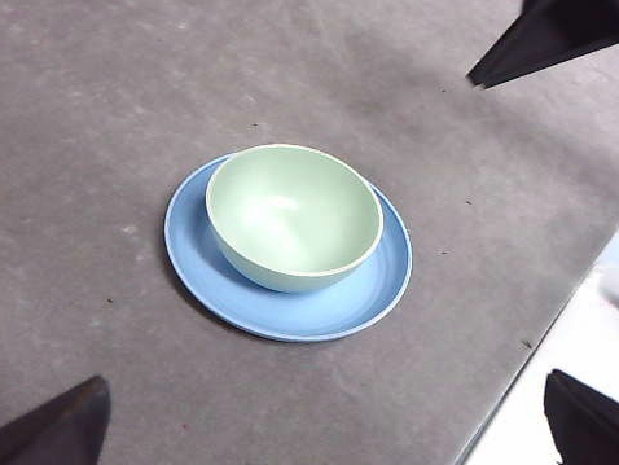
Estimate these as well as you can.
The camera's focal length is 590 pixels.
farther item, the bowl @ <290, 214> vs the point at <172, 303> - The bowl @ <290, 214>.
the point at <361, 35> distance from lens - 74.7 cm.
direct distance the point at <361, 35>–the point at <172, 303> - 46.3 cm.
